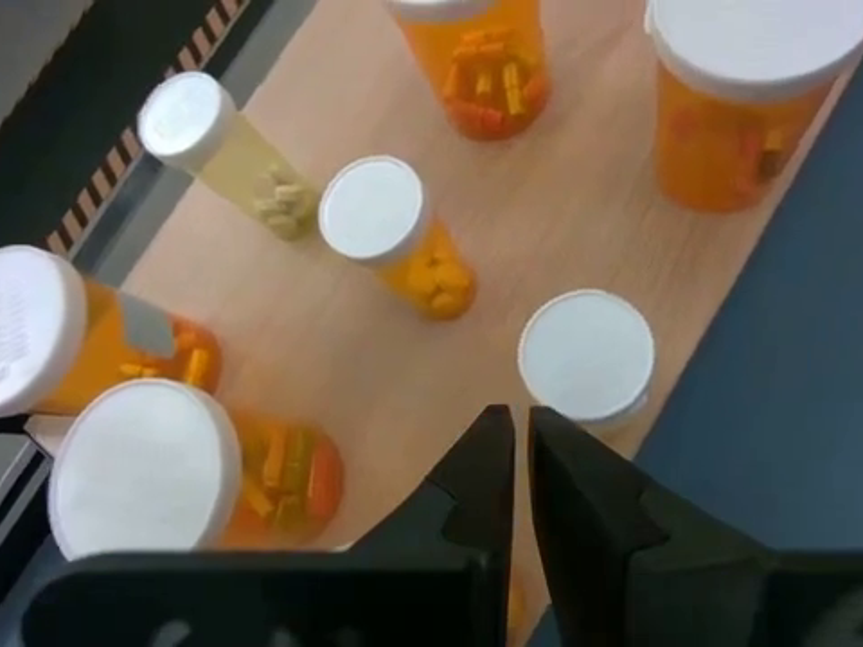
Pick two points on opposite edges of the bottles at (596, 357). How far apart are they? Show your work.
Physical size ≈ 2.8 cm
Opposite edges: (520, 342), (653, 369)
Apparent size = sqrt((653 - 520)^2 + (369 - 342)^2) = 136 px
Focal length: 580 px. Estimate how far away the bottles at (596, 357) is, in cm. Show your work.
Distance from the camera = focal length * physical size / apparent size = 580 * 2.8 / 136 = 11.9 cm
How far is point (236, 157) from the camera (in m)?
0.17
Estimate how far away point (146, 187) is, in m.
1.44
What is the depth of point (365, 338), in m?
0.20
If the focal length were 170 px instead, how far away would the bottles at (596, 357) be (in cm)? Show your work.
Distance from the camera = focal length * physical size / apparent size = 170 * 2.8 / 136 = 3.5 cm
